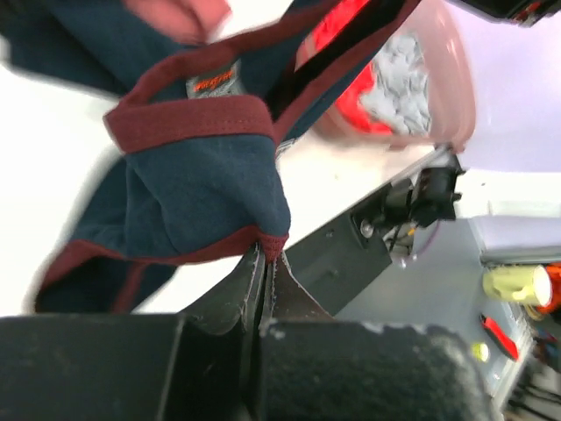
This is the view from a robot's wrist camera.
<question>Taking depth into account, what's the distance between the spot at pixel 535,216 and the spot at pixel 450,82?
a: 0.590 m b: 0.947 m c: 0.368 m</question>
<answer>c: 0.368 m</answer>
<question>Is the spot at pixel 450,82 out past 0.3 m from the camera?
a: Yes b: No</question>
<answer>a: Yes</answer>
<question>I'm wondering how far the spot at pixel 536,195 is from the spot at pixel 469,131.
a: 0.519 m b: 1.062 m c: 0.124 m d: 0.254 m</question>
<answer>d: 0.254 m</answer>
